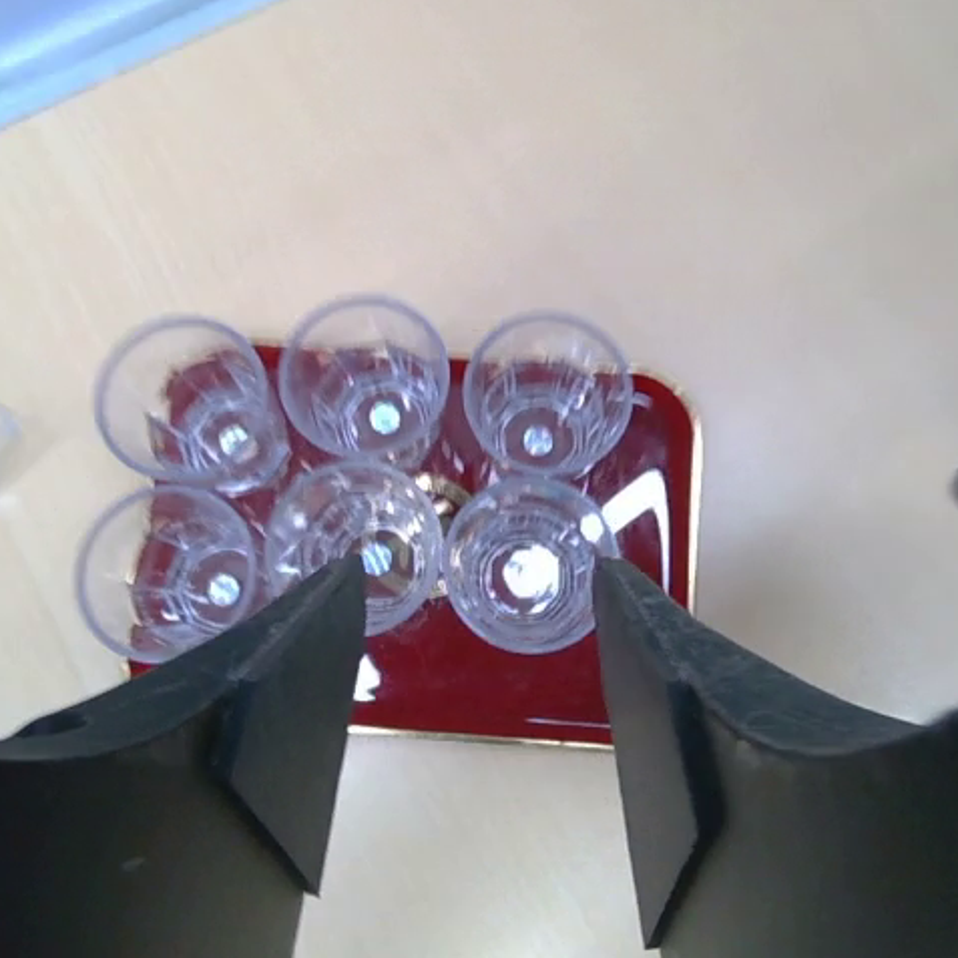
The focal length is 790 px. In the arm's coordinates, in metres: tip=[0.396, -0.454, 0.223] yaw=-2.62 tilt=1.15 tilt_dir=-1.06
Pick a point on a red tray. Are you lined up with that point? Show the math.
Red tray: at (438, 677)
Where the gripper would land if it went straight down: (479, 643)
Gap right in the image: about -0.017 m
Gap up in the image: about -0.014 m
Image right, in the arm's axes = (cos(yaw), sin(yaw)) = (cos(-2.62), sin(-2.62)) = (-0.867, -0.498)
Image up, in the arm's axes = (-sin(yaw), cos(yaw)) = (0.498, -0.867)
Move = gap right * image right + gap up * image up = -0.017 * (-0.867, -0.498) + (-0.014) * (0.498, -0.867) = (0.008, 0.021) m
New position = tip + move = (0.396, -0.454) + (0.008, 0.021) = (0.404, -0.433) m
Distance to move = sqrt(0.008^2 + 0.021^2) = 0.022 m
Lined up (within 0.02 m)? 0.022 >= 0.02, so no
